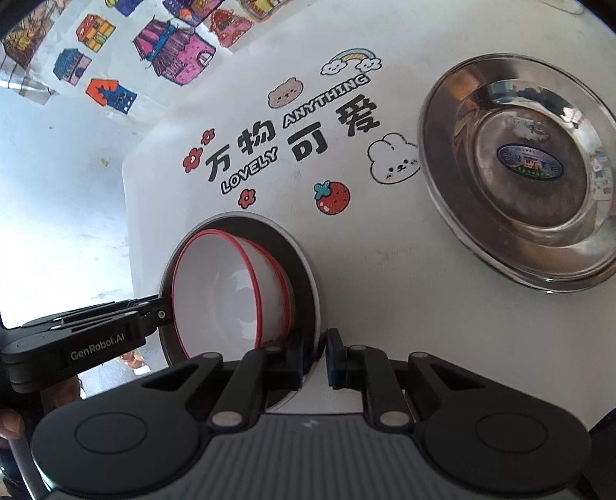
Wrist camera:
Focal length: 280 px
For this photo, is point (74, 183) or point (188, 213) closer to the camera? Reply in plain English. Of point (188, 213) and point (74, 183), the one nearer the lens is point (188, 213).
Tell me how far into the scene point (438, 144) sits, measured from the camera. (Unit: m) Roughly is fine. Reply in plain English. The camera sees point (438, 144) at a depth of 0.15 metres.
I'm trying to tell which is farther from the camera, point (314, 397) or point (476, 169). Reply in plain English. Between point (314, 397) and point (476, 169), the object deeper in the scene is point (314, 397).
Give the depth of point (411, 245) relative to the camera. (Unit: m) Roughly is fine. Reply in plain English. Along the camera's viewing axis, point (411, 245) is 0.18 metres out.
